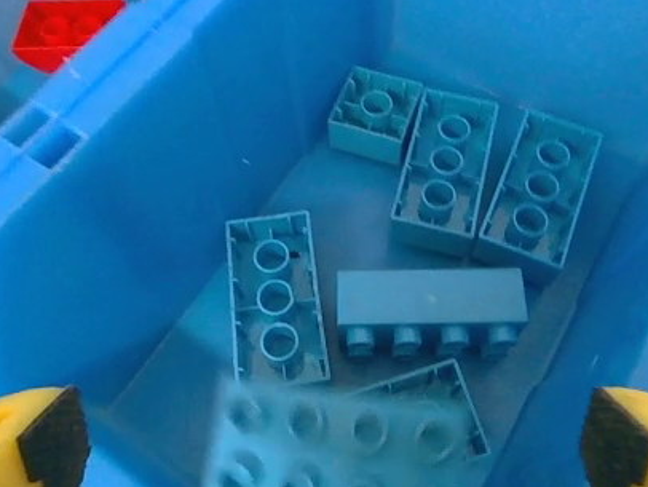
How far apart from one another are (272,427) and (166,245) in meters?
0.069

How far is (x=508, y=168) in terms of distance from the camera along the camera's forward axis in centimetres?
23.8

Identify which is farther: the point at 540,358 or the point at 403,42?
the point at 403,42

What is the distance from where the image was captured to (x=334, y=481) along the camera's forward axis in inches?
7.03

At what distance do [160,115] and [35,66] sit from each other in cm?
15.4

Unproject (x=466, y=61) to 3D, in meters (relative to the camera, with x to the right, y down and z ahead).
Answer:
(0.063, -0.081, 0.269)

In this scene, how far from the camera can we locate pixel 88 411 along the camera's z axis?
0.715ft

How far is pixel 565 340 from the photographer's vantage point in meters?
0.225

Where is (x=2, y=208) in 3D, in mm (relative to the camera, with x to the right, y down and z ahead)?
(-75, -8, 145)

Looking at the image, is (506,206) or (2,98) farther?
(2,98)

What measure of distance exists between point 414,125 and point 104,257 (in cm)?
13.7

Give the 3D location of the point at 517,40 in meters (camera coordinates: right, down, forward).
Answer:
(0.078, -0.082, 0.244)

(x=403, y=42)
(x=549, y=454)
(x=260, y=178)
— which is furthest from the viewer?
(x=403, y=42)

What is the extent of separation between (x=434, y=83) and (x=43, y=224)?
0.618ft

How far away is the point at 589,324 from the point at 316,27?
136 millimetres

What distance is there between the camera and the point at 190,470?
0.224m

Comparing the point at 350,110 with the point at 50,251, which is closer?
the point at 50,251

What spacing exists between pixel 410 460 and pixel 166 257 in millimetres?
102

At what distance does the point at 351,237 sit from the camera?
0.838 feet

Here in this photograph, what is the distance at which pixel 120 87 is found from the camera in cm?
15.8

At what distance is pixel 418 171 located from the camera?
9.91 inches

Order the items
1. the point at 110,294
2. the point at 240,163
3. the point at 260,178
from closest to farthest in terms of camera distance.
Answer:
the point at 110,294 → the point at 240,163 → the point at 260,178

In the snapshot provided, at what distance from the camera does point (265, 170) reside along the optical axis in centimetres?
24.4
